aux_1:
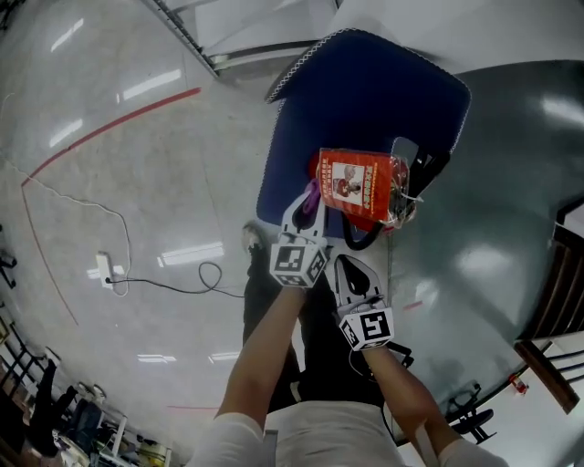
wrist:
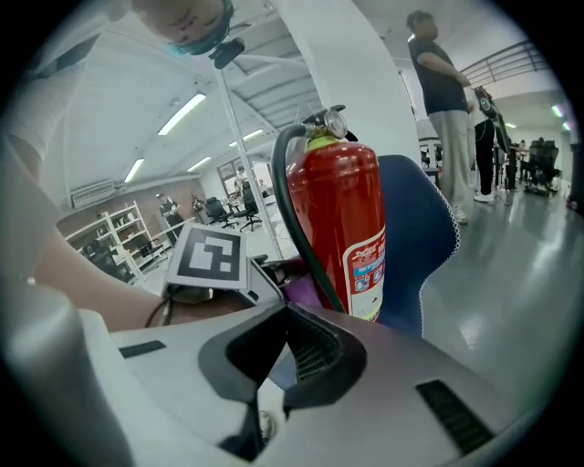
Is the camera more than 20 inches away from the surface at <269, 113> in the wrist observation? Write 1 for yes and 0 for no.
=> 1
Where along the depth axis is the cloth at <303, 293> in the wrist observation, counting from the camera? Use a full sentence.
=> The cloth at <303, 293> in the wrist observation sits 8.0 inches from the camera.
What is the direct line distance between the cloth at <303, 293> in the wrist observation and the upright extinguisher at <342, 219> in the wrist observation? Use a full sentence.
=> The estimated distance from the upright extinguisher at <342, 219> in the wrist observation to the cloth at <303, 293> in the wrist observation is 5.0 inches.
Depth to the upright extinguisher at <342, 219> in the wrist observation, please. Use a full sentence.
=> The range from the camera to the upright extinguisher at <342, 219> in the wrist observation is 5.5 inches.
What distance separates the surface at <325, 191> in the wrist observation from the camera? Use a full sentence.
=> Along the camera's viewing axis, the surface at <325, 191> in the wrist observation is 5.3 inches out.
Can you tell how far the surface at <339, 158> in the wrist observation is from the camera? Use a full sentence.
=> Along the camera's viewing axis, the surface at <339, 158> in the wrist observation is 4.8 inches out.
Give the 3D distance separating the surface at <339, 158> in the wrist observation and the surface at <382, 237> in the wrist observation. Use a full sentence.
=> The distance of the surface at <339, 158> in the wrist observation from the surface at <382, 237> in the wrist observation is about 4.3 inches.
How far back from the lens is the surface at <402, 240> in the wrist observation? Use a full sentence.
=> The surface at <402, 240> in the wrist observation appears at a camera distance of 11.3 inches.
